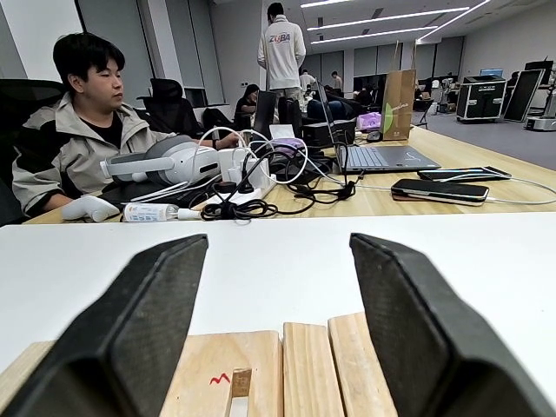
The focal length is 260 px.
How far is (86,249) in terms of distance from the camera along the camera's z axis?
426 mm

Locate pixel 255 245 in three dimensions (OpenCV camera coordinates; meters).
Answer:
(-0.032, 0.032, 0.389)

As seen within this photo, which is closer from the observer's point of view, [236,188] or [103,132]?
[236,188]

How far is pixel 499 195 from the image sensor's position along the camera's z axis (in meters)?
0.496

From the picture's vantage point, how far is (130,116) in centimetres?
96.0

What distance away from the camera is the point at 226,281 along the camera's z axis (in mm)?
318

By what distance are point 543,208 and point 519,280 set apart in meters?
0.253

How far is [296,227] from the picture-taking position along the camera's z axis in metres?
0.432

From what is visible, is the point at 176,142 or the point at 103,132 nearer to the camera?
the point at 176,142

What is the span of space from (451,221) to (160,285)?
17.55 inches

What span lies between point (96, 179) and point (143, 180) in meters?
0.259

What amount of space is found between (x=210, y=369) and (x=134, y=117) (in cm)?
104.3

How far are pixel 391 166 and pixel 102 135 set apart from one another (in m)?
0.934

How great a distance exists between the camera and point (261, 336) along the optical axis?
0.204 meters

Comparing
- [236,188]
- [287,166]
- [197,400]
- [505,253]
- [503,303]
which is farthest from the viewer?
[287,166]

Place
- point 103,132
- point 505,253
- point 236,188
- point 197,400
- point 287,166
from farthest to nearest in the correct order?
point 103,132, point 287,166, point 236,188, point 505,253, point 197,400

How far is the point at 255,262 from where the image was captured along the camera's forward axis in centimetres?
34.8

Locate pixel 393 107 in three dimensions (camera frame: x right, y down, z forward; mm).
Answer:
(494, -494, 1123)

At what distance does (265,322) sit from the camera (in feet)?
0.826

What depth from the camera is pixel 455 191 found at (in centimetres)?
49.4

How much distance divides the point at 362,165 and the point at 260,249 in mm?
477

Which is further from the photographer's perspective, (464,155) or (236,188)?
(464,155)

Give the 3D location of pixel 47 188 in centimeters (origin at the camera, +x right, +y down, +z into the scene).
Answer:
(-67.5, -10.5, 77.3)
